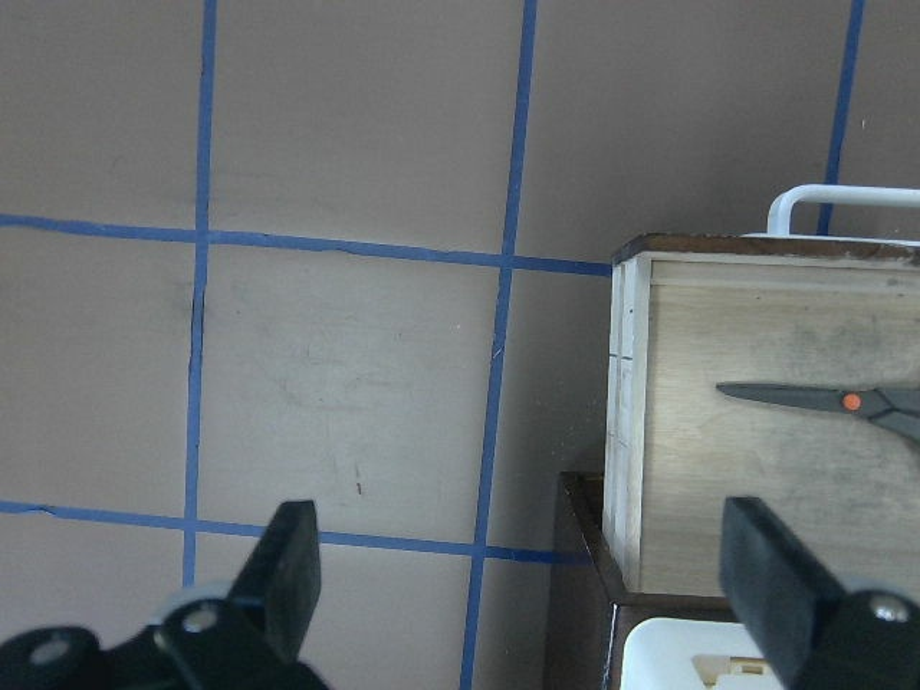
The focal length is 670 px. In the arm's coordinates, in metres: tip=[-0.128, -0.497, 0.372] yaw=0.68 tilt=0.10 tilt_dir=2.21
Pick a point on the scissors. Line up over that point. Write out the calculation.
Scissors: at (893, 408)
Where the gripper would land: (495, 339)
Gap right in the picture ≈ 0.238 m
Gap up in the picture ≈ -0.032 m
Picture right, in the arm's axes = (cos(yaw), sin(yaw)) = (cos(0.68), sin(0.68)) = (0.778, 0.629)
Picture up, in the arm's axes = (-sin(yaw), cos(yaw)) = (-0.629, 0.778)
Move = gap right × picture right + gap up × picture up = 0.238 × (0.778, 0.629) + (-0.032) × (-0.629, 0.778) = (0.205, 0.125) m
New position = tip + move = (-0.128, -0.497) + (0.205, 0.125) = (0.077, -0.372) m
Distance to move = √(0.205² + 0.125²) = 0.240 m
Lined up already (within 0.02 m)? 0.240 ≥ 0.02, so no
